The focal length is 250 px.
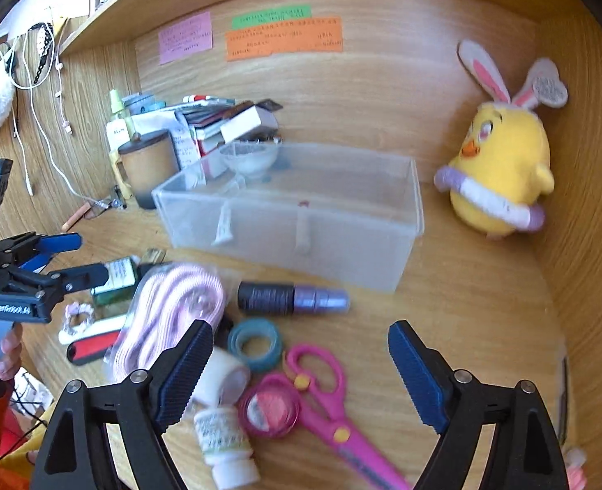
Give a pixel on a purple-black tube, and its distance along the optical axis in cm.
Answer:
(291, 300), 19.2 cm

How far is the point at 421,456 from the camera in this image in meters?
0.10

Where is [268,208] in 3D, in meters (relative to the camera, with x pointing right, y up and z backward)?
(-0.026, 0.029, -0.201)

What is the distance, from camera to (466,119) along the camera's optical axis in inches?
11.95

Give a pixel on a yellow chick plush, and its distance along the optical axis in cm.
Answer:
[506, 169], 20.0 cm

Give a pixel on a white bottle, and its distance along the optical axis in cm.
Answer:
[226, 445], 10.0 cm

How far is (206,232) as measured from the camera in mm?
250

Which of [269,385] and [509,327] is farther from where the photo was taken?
[509,327]

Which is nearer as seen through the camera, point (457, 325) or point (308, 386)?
point (308, 386)

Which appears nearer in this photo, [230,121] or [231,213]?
[231,213]

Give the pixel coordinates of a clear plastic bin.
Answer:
(295,228)

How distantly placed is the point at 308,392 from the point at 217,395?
6.1 cm

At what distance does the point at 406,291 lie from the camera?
0.22 m

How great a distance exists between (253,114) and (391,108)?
0.22 meters

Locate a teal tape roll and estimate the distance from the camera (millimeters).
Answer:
(255, 343), 184 millimeters

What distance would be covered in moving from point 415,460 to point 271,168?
1.217 ft

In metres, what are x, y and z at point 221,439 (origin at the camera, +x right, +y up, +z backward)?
(-0.043, -0.104, -0.102)

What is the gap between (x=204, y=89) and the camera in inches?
16.39

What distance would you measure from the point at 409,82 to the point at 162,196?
0.38m

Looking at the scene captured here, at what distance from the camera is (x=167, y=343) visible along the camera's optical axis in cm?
15.6

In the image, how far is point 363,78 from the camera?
33.0cm

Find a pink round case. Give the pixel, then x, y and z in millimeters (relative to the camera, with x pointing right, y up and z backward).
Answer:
(269, 409), at (-19, -97, -127)

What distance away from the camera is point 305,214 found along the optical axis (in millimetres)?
192
